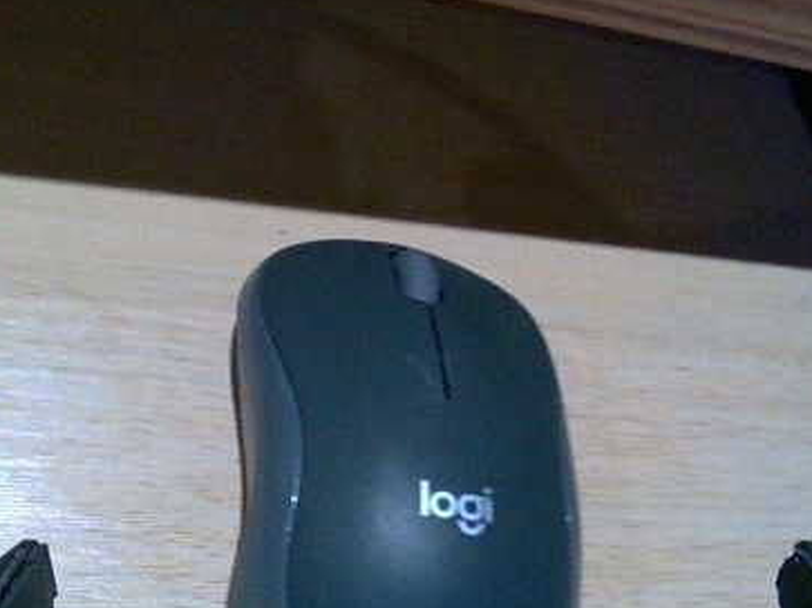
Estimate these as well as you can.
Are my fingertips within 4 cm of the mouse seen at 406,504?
Yes
